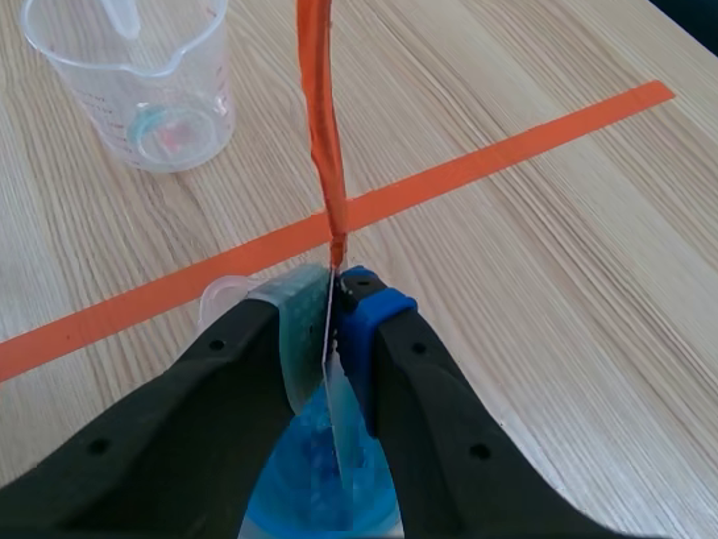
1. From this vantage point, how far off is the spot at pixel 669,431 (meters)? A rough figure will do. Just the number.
0.25
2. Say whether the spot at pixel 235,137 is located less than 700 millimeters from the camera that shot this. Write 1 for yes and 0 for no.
1
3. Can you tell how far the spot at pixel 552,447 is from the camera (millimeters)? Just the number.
241
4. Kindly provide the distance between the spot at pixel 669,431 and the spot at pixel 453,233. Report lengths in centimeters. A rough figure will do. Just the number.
15
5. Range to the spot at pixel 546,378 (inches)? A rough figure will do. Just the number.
10
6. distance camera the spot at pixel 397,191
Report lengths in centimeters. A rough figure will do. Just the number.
31
